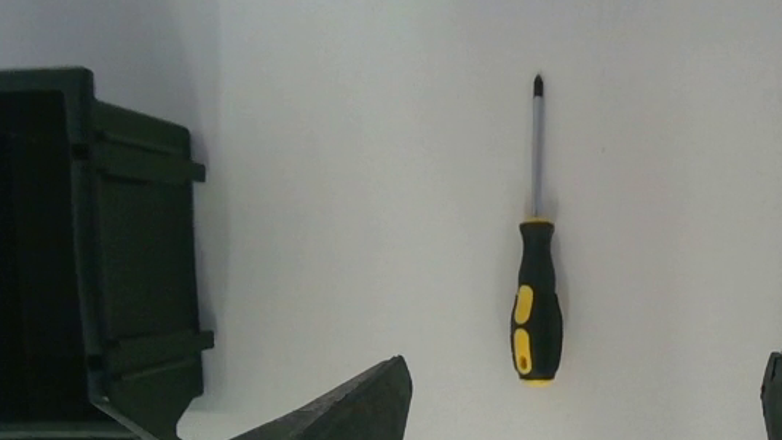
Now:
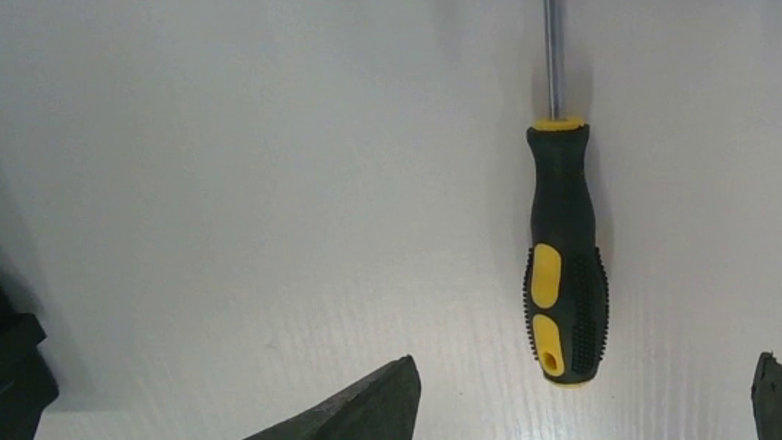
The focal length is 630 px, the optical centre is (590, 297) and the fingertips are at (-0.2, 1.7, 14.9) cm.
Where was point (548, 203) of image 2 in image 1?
[528, 261]
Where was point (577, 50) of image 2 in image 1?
[549, 188]
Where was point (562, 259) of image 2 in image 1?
[534, 293]
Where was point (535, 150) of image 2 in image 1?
[523, 233]
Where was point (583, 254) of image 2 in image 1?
[546, 293]
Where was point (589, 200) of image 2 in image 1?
[552, 264]
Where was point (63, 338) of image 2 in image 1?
[221, 351]
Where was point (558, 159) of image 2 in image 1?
[535, 236]
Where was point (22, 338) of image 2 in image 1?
[193, 342]
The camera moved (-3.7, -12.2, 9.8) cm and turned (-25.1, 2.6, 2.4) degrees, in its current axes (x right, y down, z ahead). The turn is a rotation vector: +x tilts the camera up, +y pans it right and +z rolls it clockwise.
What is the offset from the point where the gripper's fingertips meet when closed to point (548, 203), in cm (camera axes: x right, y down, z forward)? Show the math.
In image 1: (528, 261)
Lens distortion: small
With the camera's turn undone = (528, 261) rotated by (25.1, -2.6, -2.4) degrees = (480, -40)
Shift in y = -40 − 203 = -243 px
Pixels from centre = -40 − 297 = -337 px
Depth = (focal length × move down − pixels from centre × move ahead) / shift = (630 × (-12.2) − (-337) × 9.8) / (-243) = (-7686 − (-3302.6)) / (-243) = -4383.4 / (-243) = 18.0 cm
Right of the camera = (x − centre x) × depth / focal length = (548 − 590) × 18.0 / 630 = -1.2 cm
Down from the camera = (y − centre y) × depth / focal length = (203 − 297) × 18.0 / 630 = -2.7 cm
Offset = (right, down, depth) − fingertips = (-1.2, -2.7, 18.0) − (-0.2, 1.7, 14.9) = (-1.0, -4.4, 3.1) cm
Between the fingers? no
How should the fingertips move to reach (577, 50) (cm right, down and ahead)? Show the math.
In image 1: (549, 188)
Lens distortion: small
With the camera's turn undone = (549, 188) rotated by (25.1, -2.6, -2.4) degrees = (496, -141)
Shift in y = -141 − 50 = -191 px
Pixels from centre = -141 − 297 = -438 px
Depth = (focal length × move down − pixels from centre × move ahead) / shift = (630 × (-12.2) − (-438) × 9.8) / (-191) = (-7686 − (-4292.4)) / (-191) = -3393.6 / (-191) = 17.8 cm
Right of the camera = (x − centre x) × depth / focal length = (577 − 590) × 17.8 / 630 = -0.4 cm
Down from the camera = (y − centre y) × depth / focal length = (50 − 297) × 17.8 / 630 = -7.0 cm
Offset = (right, down, depth) − fingertips = (-0.4, -7.0, 17.8) − (-0.2, 1.7, 14.9) = (-0.2, -8.7, 2.9) cm
Between the fingers? no
